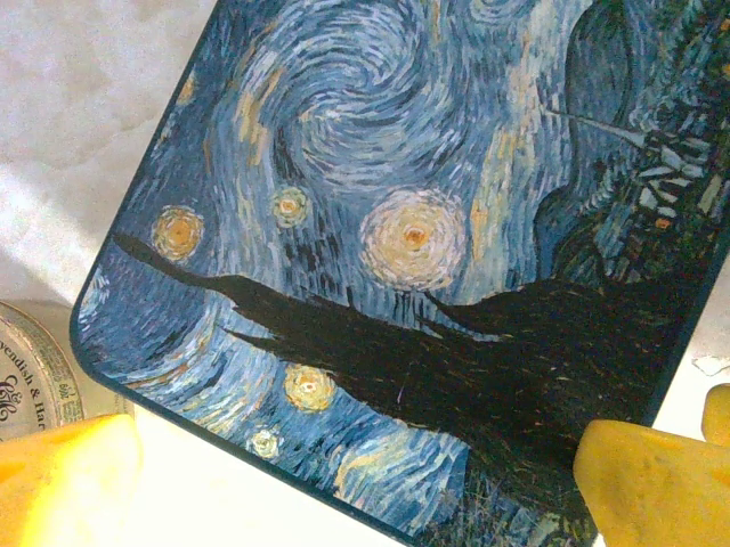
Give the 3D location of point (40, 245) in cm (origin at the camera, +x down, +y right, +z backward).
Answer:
(-1.4, -13.7, -19.2)

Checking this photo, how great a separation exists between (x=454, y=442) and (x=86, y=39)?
22.4 centimetres

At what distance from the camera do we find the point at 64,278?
0.19 meters

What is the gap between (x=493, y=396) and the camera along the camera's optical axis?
96 millimetres

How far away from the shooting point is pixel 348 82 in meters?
0.11

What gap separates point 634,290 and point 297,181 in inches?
3.15

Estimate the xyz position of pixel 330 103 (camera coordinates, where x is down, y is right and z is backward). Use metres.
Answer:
(-0.043, -0.007, -0.110)

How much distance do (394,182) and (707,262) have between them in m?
0.07

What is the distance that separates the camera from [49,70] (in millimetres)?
198

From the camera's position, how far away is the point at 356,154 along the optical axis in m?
0.11

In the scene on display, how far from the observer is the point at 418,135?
0.11 metres

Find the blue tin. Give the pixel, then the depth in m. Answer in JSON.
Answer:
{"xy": [400, 229], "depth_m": 0.106}

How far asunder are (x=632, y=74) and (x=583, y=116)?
13 mm

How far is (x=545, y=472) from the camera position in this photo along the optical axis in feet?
0.31

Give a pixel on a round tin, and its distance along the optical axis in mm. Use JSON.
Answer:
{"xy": [23, 377], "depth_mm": 146}

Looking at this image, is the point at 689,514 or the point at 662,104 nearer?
the point at 689,514

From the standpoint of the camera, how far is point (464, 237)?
104 millimetres

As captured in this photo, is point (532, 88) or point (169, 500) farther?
point (169, 500)

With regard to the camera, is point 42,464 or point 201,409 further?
point 201,409
